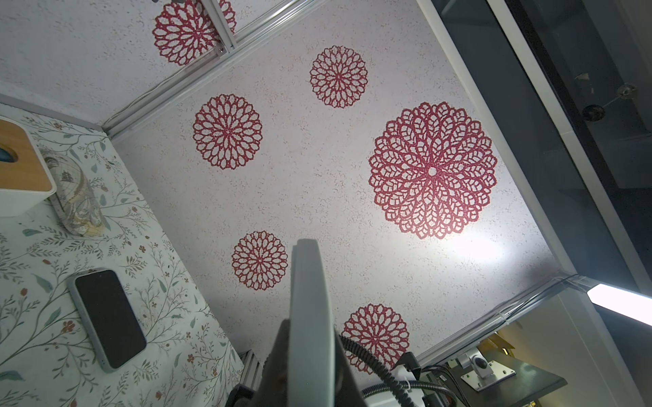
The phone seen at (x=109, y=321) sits 37 cm from the camera.
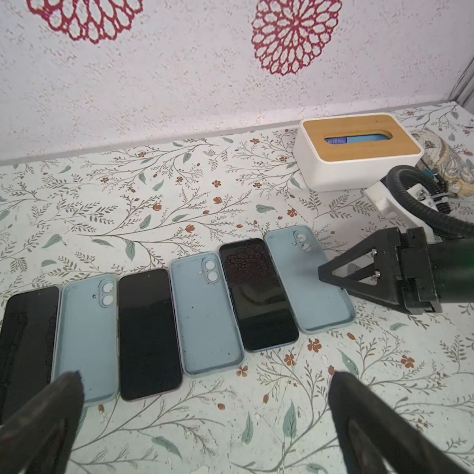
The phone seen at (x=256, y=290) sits 36 cm from the camera.
